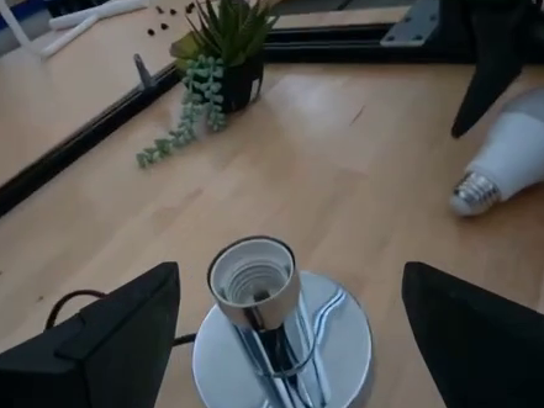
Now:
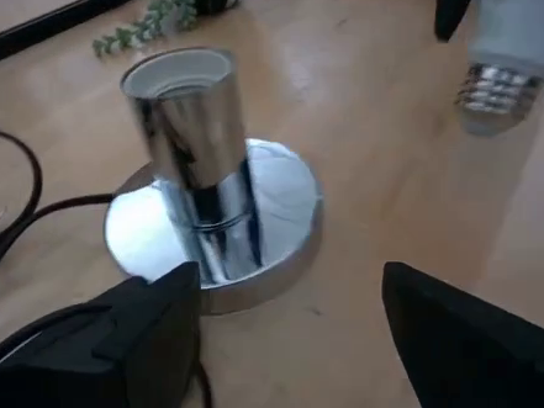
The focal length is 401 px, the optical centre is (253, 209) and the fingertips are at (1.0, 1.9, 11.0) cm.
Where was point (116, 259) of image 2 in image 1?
[207, 407]
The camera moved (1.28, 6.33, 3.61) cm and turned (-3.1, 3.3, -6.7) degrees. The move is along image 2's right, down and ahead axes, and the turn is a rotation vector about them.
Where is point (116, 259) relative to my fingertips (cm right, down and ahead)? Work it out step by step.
Same point in image 1: (207, 407)
Lens distortion: small
With the camera's turn undone = (207, 407) rotated by (3.1, -3.3, 6.7) degrees = (164, 375)
Disparity in y = 375 - 259 = 116 px
Pixels from centre = 375 - 209 = 166 px
Depth = (focal length × move down - pixels from centre × move ahead) / disparity = (401 × 6.33 - 166 × 3.61) / 116 = (2538.33 - 599.26) / 116 = 1939.07 / 116 = 16.7 cm
Right of the camera = (x - centre x) × depth / focal length = (116 - 253) × 16.7 / 401 = -5.7 cm
Down from the camera = (y - centre y) × depth / focal length = (259 - 209) × 16.7 / 401 = 2.1 cm
Offset = (right, down, depth) - fingertips = (-5.7, 2.1, 16.7) - (1.0, 1.9, 11.0) = (-6.7, 0.2, 5.7) cm
Between the fingers? no
